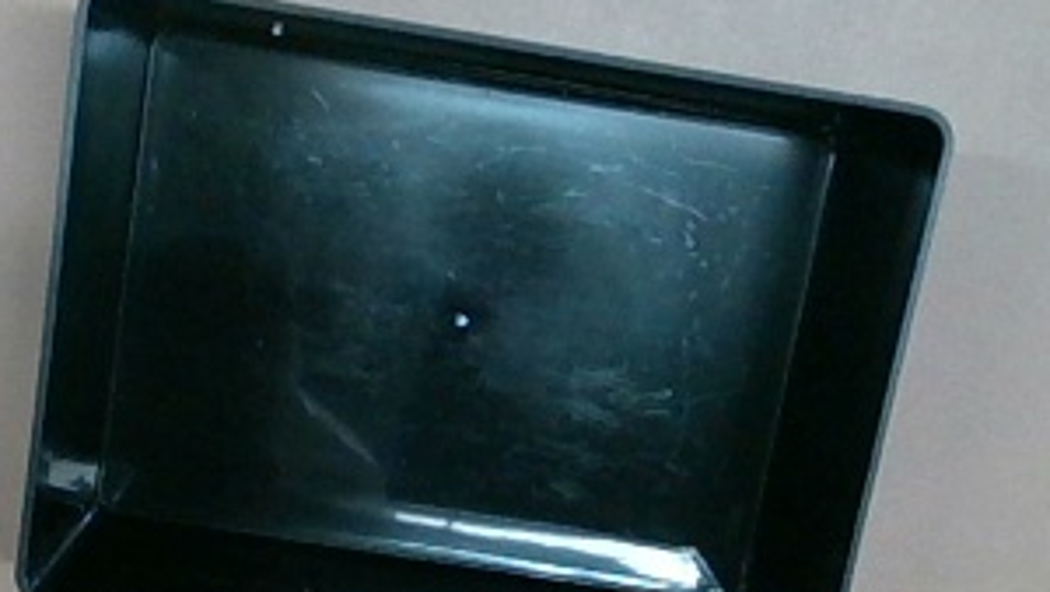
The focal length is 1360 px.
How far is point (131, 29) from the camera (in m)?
0.547
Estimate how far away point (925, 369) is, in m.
0.606
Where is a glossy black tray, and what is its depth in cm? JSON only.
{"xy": [467, 348], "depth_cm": 60.5}
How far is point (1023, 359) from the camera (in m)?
0.604
